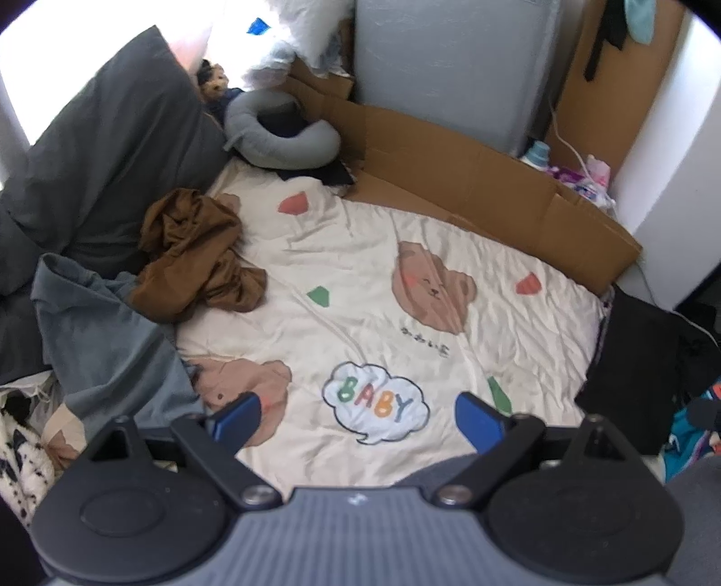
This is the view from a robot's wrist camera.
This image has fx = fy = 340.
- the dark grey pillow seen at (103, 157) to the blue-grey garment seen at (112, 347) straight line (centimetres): 29.3
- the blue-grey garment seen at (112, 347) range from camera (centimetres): 41.2
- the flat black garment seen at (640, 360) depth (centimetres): 36.9
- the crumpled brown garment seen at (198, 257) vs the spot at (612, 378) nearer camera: spot at (612, 378)
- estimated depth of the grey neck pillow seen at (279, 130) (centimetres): 53.7
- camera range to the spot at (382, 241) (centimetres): 56.7
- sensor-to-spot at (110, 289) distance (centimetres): 43.5
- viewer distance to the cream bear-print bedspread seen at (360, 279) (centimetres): 53.7
